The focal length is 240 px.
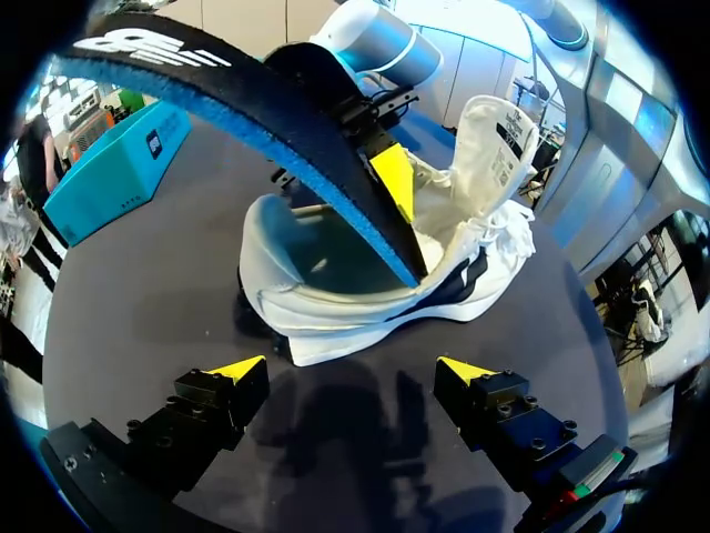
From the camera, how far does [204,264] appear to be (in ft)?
0.727

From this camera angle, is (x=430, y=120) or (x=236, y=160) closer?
(x=236, y=160)

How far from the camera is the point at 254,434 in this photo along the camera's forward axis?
0.139 meters

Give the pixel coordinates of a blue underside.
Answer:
[255, 128]

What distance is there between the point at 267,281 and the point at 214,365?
0.121m

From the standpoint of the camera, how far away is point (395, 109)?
0.150m

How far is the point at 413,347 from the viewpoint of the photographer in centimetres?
18.8

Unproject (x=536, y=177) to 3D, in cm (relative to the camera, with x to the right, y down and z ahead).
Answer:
(184.9, -95.8, 168.2)

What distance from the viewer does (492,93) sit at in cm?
169.0

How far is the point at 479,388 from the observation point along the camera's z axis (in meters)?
0.064

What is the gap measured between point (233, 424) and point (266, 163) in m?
0.365

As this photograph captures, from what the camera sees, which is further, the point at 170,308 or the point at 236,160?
the point at 236,160

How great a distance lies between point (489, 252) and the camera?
172 mm

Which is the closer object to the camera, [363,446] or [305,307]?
[305,307]

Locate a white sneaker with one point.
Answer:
(366, 289)

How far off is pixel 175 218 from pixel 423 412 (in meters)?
0.379

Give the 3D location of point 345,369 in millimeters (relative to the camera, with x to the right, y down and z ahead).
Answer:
(-6, 77, 176)

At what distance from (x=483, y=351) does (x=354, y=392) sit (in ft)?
0.404

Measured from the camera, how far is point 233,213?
10.45 inches
